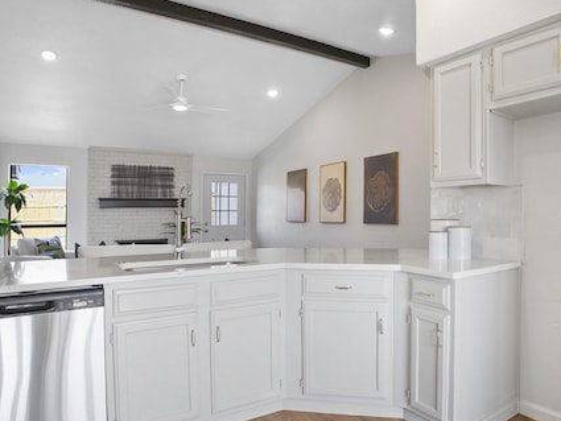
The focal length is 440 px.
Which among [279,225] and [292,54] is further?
[279,225]

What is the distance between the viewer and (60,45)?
5.22 meters

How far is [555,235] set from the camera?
2395 millimetres

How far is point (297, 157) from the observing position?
7550 mm

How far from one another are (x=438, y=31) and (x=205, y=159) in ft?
21.9

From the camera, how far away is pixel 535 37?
219 centimetres

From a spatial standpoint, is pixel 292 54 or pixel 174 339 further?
pixel 292 54

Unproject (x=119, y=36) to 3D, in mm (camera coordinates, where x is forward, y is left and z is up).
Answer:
(5165, 1743, 1905)

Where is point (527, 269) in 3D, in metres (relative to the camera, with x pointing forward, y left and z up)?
(2.53, -1.48, -0.36)

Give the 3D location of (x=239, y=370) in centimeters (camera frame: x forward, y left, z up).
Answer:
(251, 23, -90)

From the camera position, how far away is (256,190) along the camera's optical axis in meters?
9.09

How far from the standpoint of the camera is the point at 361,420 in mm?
2502

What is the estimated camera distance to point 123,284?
224 cm

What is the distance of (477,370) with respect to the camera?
7.48ft

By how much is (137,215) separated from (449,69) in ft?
22.8

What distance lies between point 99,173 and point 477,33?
7.22m

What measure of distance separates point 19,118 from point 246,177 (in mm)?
3924

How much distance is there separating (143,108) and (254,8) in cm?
324

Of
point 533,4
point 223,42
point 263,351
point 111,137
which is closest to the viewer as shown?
point 533,4

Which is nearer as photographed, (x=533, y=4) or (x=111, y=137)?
(x=533, y=4)

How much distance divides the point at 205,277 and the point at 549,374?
2.04m

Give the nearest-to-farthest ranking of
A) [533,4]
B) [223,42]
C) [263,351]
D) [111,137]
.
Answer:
1. [533,4]
2. [263,351]
3. [223,42]
4. [111,137]

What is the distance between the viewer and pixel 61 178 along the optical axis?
8176 mm
